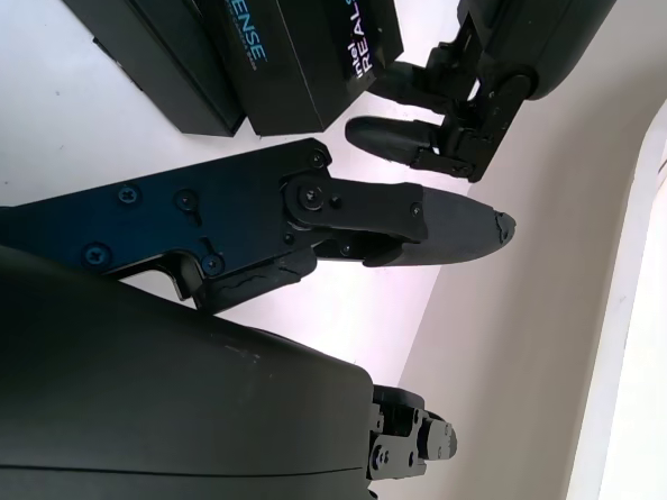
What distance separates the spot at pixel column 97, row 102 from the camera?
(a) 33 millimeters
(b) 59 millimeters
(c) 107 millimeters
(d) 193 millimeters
d
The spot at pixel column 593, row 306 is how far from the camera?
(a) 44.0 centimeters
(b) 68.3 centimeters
b
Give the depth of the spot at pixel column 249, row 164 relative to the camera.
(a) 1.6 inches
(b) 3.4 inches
b
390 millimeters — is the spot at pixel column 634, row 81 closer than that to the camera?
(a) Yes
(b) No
b
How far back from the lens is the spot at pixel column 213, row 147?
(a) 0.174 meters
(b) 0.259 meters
b
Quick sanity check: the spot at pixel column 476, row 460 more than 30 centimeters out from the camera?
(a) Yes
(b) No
a
